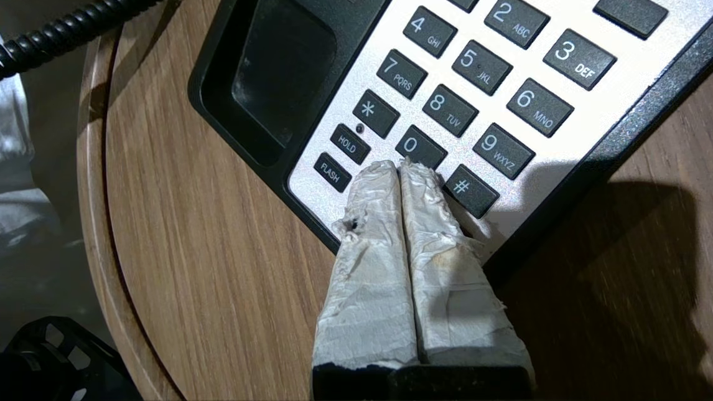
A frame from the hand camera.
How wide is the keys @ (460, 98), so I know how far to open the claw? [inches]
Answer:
0.4 in.
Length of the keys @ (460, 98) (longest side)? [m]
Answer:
0.016 m.
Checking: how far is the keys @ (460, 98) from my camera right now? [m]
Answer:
0.126 m.
